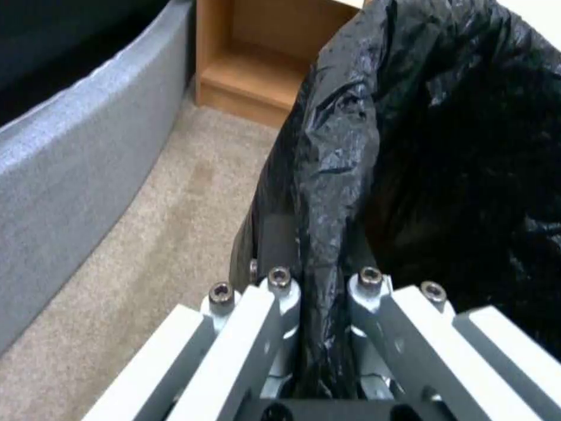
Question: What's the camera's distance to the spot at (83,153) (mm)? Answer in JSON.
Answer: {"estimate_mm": 400}

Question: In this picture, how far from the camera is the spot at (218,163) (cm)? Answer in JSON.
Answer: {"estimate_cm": 68.0}

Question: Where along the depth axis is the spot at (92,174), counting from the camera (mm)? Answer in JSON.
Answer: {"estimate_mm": 428}

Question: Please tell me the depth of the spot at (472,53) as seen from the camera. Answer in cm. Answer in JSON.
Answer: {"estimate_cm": 16.3}

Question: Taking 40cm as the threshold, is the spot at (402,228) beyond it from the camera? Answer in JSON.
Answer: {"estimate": false}

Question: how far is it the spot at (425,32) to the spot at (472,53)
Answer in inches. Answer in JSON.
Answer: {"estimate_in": 1.4}

